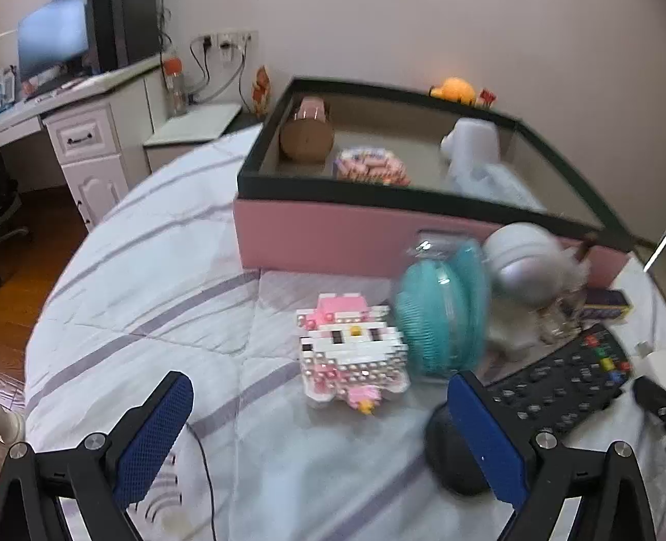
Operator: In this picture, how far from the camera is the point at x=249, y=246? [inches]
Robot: Approx. 6.6 inches.
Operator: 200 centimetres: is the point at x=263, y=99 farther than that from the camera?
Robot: Nope.
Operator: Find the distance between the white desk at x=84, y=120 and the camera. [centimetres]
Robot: Approx. 68.2 centimetres.
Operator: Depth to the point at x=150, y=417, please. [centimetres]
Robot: Approx. 7.4 centimetres.
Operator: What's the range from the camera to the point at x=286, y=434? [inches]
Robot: Approx. 4.4 inches.
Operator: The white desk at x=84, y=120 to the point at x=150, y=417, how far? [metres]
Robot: Approx. 1.079 metres.
